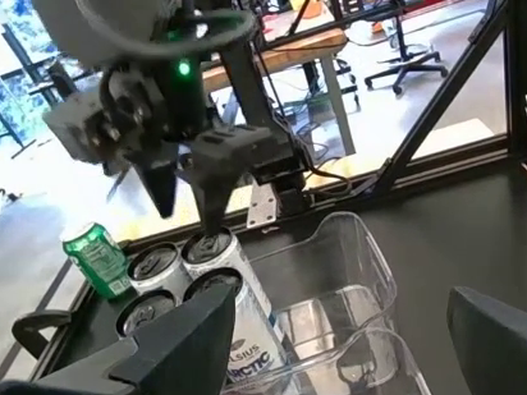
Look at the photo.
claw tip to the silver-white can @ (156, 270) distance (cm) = 33.2
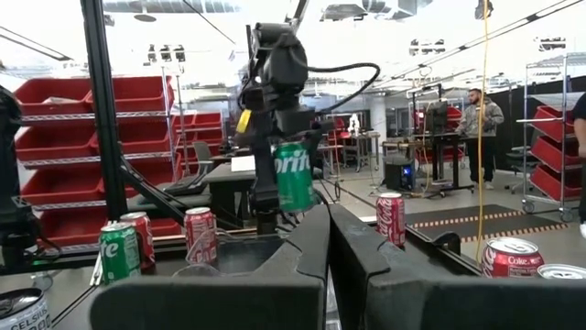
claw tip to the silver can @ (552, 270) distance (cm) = 35.1
